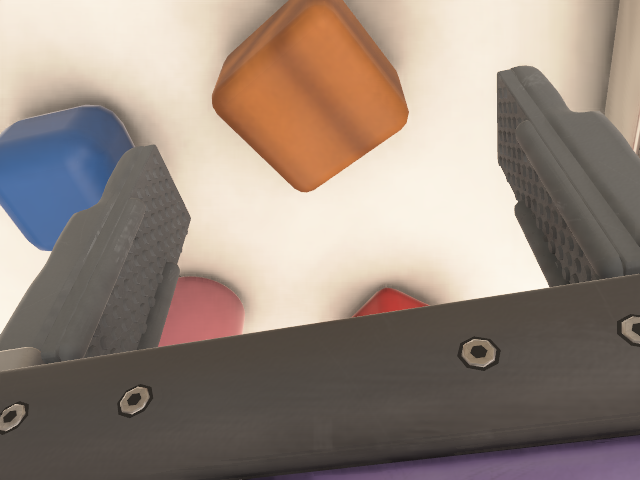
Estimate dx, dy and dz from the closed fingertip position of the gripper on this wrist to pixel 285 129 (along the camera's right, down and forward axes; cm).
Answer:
(-1.4, -1.1, 2.0)

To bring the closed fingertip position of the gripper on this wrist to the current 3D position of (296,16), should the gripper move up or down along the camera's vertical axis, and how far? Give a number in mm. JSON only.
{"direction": "up", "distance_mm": 41}

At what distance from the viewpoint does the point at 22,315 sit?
3.98 inches

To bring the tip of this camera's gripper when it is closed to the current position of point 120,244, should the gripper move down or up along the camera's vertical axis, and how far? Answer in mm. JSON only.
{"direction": "down", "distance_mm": 27}

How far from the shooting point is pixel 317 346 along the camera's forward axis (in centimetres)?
6.7

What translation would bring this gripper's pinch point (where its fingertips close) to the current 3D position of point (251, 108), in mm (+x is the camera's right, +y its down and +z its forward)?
(-24, -16, 15)

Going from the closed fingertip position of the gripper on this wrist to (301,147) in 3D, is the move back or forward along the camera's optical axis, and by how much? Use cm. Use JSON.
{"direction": "forward", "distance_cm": 2.4}

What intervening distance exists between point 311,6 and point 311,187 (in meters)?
0.060

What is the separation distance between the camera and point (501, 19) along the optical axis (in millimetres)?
188

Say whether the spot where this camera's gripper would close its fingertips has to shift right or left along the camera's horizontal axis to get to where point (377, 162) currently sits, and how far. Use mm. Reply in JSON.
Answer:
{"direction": "right", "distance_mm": 22}

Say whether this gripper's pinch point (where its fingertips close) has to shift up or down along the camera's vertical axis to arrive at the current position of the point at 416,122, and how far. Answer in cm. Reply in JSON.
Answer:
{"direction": "up", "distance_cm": 2.3}

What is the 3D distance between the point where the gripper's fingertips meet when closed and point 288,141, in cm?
2.7

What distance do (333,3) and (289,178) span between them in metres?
0.058

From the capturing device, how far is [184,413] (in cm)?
6.4

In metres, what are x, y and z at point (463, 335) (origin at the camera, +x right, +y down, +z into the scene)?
(0.017, 0.012, 0.063)

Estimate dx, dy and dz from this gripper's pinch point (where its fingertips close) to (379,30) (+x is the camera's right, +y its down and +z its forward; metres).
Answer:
(0.019, -0.051, 0.039)

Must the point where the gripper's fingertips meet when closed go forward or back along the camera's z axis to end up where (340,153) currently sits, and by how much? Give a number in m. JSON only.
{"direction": "forward", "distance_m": 0.026}

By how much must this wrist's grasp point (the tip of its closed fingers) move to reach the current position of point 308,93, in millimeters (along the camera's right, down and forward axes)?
(-6, -20, 12)

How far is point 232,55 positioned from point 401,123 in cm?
6.5

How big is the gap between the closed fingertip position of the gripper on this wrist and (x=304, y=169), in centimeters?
3.1
